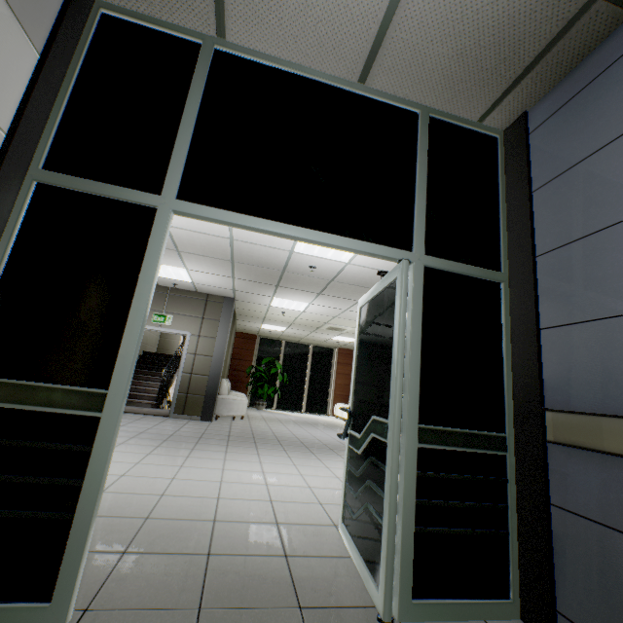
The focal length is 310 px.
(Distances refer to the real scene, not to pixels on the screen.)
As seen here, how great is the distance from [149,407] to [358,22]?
9.95 meters

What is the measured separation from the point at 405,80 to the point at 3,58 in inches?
89.8

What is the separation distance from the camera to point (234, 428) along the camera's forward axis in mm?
7230

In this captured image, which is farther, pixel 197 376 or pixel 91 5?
pixel 197 376

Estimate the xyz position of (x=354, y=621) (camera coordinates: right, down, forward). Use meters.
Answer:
(0.22, 1.55, 1.56)

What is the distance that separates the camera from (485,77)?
2.13 metres

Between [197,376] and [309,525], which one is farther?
[197,376]

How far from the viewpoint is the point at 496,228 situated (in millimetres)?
2330

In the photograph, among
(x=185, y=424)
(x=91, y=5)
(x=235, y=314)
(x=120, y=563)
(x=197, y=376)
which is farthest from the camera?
(x=235, y=314)

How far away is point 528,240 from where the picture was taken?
2.11 metres

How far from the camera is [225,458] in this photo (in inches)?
173

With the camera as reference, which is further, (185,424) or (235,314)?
(235,314)

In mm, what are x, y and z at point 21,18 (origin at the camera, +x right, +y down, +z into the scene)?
(-1391, -1410, 1496)

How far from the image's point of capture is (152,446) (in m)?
4.61

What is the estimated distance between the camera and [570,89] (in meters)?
2.01

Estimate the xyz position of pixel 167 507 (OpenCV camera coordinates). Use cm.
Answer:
(-120, 163, 260)

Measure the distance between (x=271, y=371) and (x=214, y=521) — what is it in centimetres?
1095

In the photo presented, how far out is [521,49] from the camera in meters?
1.94

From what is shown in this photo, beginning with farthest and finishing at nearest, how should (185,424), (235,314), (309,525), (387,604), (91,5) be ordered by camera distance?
1. (235,314)
2. (185,424)
3. (309,525)
4. (91,5)
5. (387,604)

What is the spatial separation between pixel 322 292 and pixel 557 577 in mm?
5992

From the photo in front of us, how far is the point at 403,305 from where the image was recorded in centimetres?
196

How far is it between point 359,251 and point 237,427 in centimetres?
661

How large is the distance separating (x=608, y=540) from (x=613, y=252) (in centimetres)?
138
